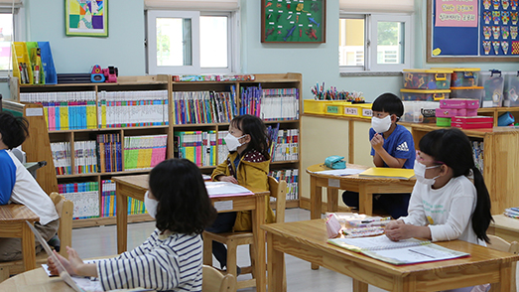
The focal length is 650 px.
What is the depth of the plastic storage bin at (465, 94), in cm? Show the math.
Edges: (450, 93), (483, 96)
True size ~ 33.9 cm
Apparent size = sqrt((483 - 450)**2 + (96 - 93)**2) = 33 px
Distance = focal length * true size / apparent size = 650 * 33.9 / 33 = 667.7 cm
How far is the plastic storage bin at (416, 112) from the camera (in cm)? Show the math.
Edges: (403, 105), (439, 106)
True size ~ 30.6 cm
Apparent size = sqrt((439 - 403)**2 + (106 - 105)**2) = 36 px
Distance = focal length * true size / apparent size = 650 * 30.6 / 36 = 552.5 cm
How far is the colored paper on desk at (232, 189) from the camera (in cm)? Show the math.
Edges: (207, 192), (253, 192)
True size ~ 25.9 cm
Apparent size = 253 - 207 = 46 px
Distance = focal length * true size / apparent size = 650 * 25.9 / 46 = 366.0 cm
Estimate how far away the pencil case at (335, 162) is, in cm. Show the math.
Edges: (324, 162), (346, 162)
True size ~ 14.3 cm
Apparent size = 346 - 324 = 22 px
Distance = focal length * true size / apparent size = 650 * 14.3 / 22 = 422.5 cm
